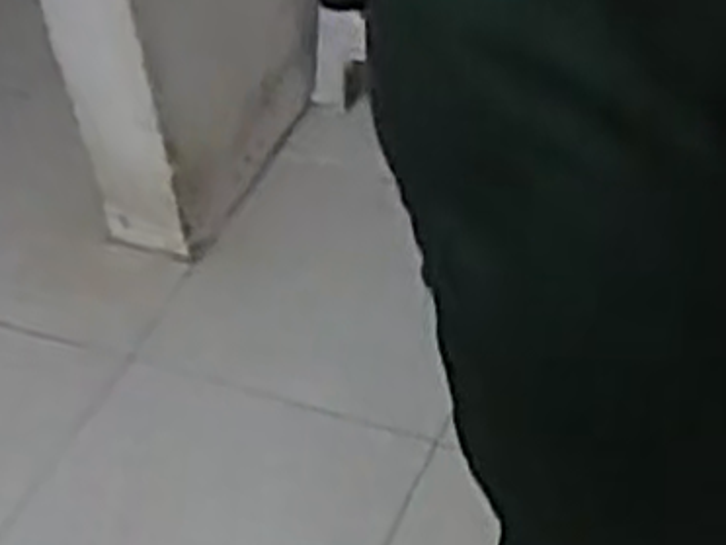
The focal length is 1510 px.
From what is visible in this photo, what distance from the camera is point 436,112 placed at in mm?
804

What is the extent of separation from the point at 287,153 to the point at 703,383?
1.08 metres

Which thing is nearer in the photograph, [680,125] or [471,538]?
[680,125]

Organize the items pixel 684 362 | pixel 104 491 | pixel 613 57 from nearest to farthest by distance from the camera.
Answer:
pixel 613 57, pixel 684 362, pixel 104 491

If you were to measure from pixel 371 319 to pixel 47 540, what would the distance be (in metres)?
0.41

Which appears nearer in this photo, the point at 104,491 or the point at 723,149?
the point at 723,149

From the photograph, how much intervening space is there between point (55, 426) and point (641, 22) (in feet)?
3.60

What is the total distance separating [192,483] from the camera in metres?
1.57

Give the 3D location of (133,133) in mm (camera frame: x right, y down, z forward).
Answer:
(-252, -152, 1736)

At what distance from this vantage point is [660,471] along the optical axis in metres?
0.92

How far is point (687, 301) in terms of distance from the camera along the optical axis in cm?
84.9

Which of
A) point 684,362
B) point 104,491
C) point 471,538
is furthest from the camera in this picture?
point 104,491

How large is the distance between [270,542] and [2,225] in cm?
59.1

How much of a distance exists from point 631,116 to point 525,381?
0.23 meters

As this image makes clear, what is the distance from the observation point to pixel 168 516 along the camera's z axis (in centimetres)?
155.1

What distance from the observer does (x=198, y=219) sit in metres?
1.92

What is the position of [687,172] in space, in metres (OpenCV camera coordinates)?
(0.168, -0.052, 0.774)

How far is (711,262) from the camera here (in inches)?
32.64

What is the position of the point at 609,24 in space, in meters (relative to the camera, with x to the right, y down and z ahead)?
(0.113, -0.113, 0.691)

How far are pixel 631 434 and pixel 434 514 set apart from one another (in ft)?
1.90

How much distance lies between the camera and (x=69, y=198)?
72.17 inches

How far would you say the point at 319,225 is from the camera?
182.1 cm
